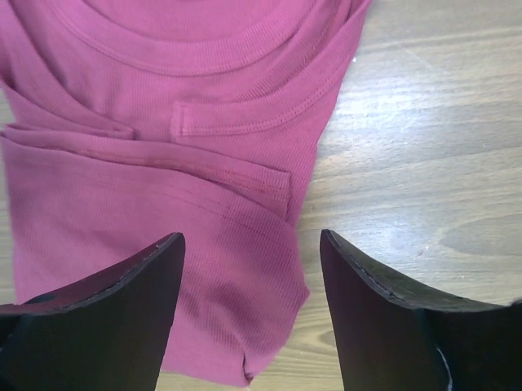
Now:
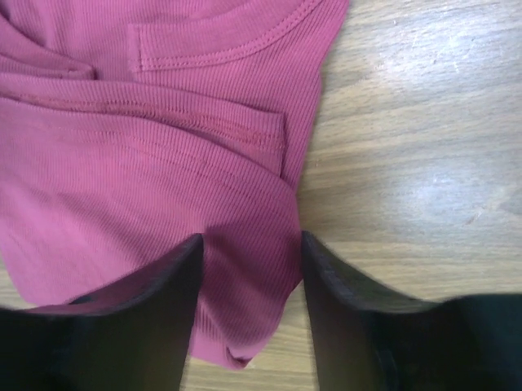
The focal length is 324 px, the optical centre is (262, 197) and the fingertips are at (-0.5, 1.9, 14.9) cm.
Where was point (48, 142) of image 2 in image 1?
[90, 187]
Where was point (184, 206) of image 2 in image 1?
[210, 243]
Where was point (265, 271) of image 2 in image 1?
[276, 293]
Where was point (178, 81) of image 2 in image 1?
[208, 144]
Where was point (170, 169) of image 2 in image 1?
[200, 212]
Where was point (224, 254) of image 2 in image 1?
[242, 280]
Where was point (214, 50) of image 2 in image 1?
[238, 124]
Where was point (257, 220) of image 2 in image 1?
[269, 253]
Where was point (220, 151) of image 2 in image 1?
[241, 199]
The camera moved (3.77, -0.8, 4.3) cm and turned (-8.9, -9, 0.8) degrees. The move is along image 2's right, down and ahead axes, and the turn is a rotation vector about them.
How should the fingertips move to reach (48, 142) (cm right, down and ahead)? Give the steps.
Match in image 1: (90, 187)
Lens distortion: small
With the camera's turn undone = (90, 187) rotated by (8.9, 9, -0.8) degrees = (148, 140)
Disparity in x = 148 - 48 = 100 px
Pixels from centre = 148 - 262 = -114 px
Depth = (focal length · move right - pixels from centre · move ahead) / disparity = (324 · 3.77 - (-114) · 4.3) / 100 = (1221.48 - (-490.2)) / 100 = 1711.68 / 100 = 17.1 cm
Right of the camera ≈ -11.5 cm
Down from the camera ≈ -2.9 cm
Offset = (right, down, depth) - fingertips = (-11.5, -2.9, 17.1) - (-0.5, 1.9, 14.9) = (-11.0, -4.8, 2.2) cm
Would the fingertips close on that exact spot? no
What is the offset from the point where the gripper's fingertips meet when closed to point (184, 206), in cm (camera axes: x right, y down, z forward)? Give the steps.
Match in image 1: (210, 243)
Lens distortion: small
With the camera's turn undone = (210, 243) rotated by (8.9, 9, -0.8) degrees = (262, 192)
Disparity in x = 262 - 184 = 78 px
Pixels from centre = 262 - 262 = 0 px
Depth = (focal length · move right - pixels from centre · move ahead) / disparity = (324 · 3.77 - 0 · 4.3) / 78 = (1221.48 - 0) / 78 = 1221.48 / 78 = 15.7 cm
Right of the camera = (x - centre x) · depth / focal length = (184 - 262) · 15.7 / 324 = -3.8 cm
Down from the camera = (y - centre y) · depth / focal length = (206 - 197) · 15.7 / 324 = 0.4 cm
Offset = (right, down, depth) - fingertips = (-3.8, 0.4, 15.7) - (-0.5, 1.9, 14.9) = (-3.3, -1.5, 0.8) cm
Would the fingertips close on that exact spot? no
